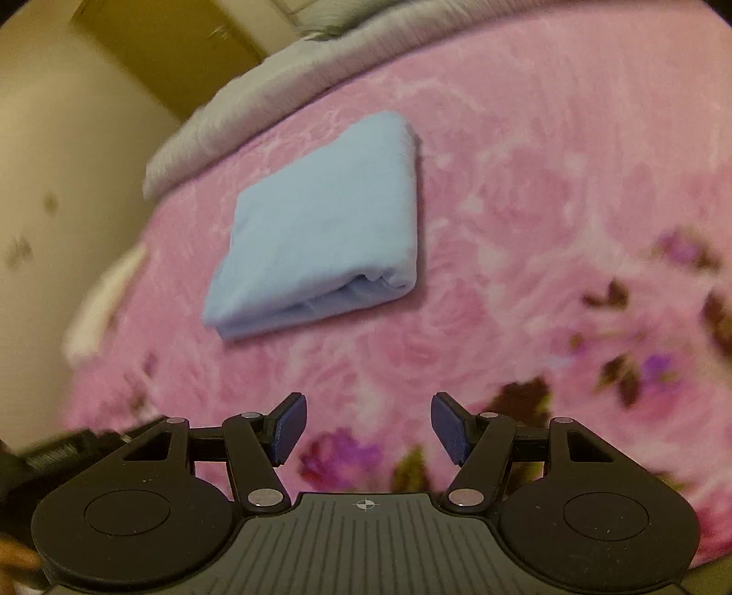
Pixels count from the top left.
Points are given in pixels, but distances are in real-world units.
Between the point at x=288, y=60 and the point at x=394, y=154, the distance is 698 millimetres.
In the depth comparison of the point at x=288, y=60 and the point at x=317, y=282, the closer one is the point at x=317, y=282.
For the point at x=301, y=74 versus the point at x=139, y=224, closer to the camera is the point at x=301, y=74.
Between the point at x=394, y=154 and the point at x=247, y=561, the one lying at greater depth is the point at x=394, y=154.
